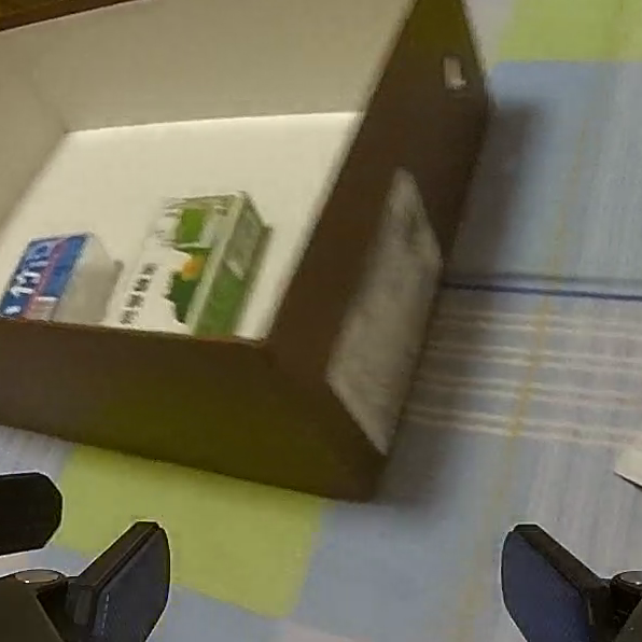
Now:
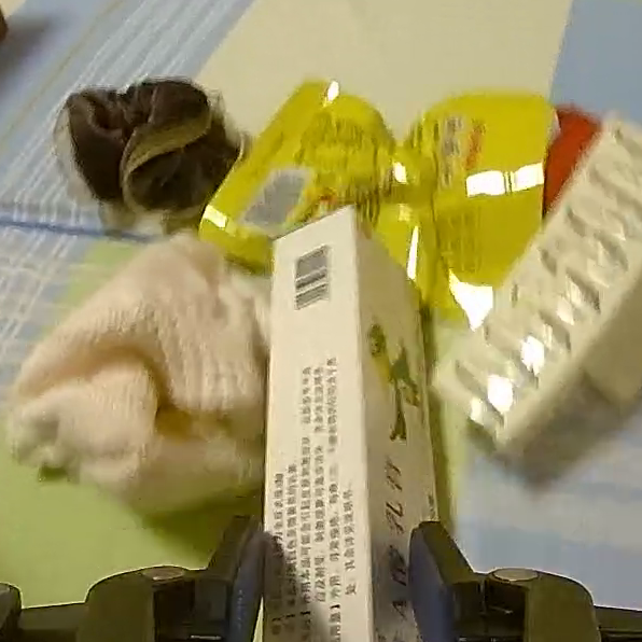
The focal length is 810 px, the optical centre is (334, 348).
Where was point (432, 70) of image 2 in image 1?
out of view
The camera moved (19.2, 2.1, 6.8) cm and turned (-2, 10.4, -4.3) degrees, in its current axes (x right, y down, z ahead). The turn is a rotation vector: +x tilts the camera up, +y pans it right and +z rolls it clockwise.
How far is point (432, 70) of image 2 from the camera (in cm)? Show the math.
Same point in image 1: out of view, so can't triangulate
Estimated depth ≈ 30.5 cm
